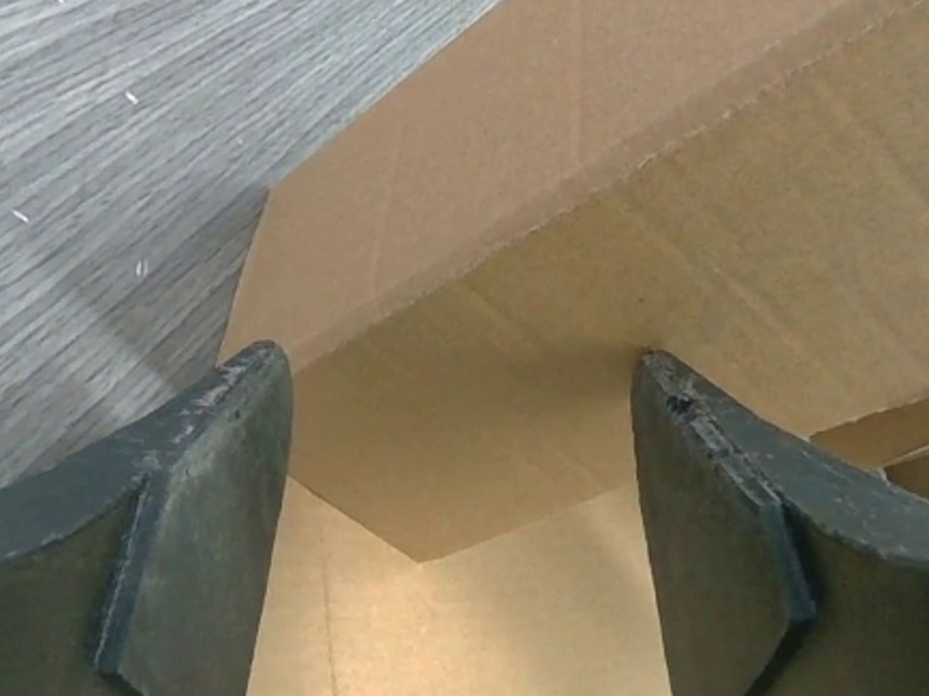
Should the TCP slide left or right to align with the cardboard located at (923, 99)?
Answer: Right, I think.
